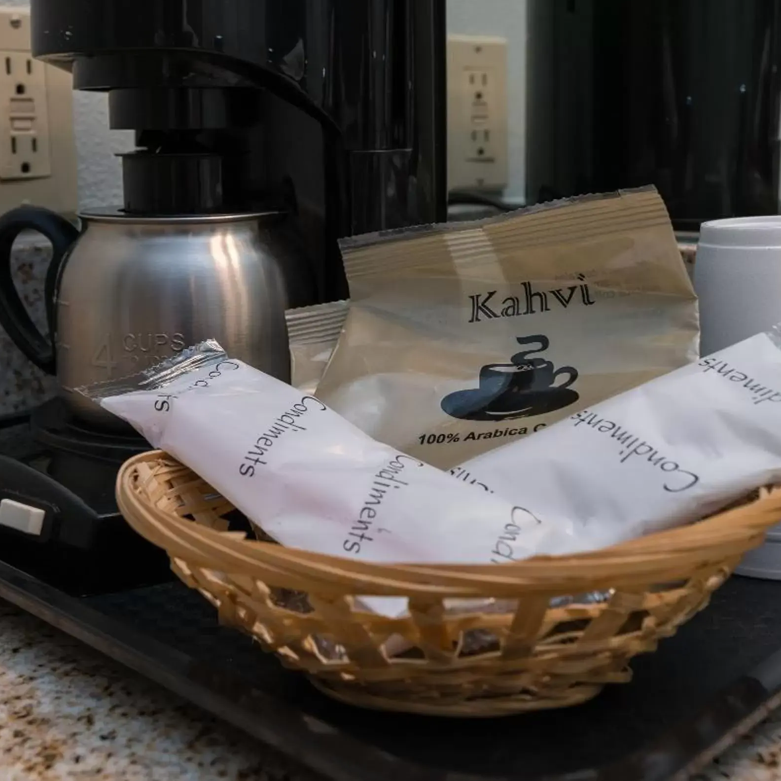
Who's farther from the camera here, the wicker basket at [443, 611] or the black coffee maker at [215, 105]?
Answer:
the black coffee maker
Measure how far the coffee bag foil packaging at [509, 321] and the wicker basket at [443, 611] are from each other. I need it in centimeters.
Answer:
18.3 cm
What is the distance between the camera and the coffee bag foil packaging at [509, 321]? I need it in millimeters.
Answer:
608 mm
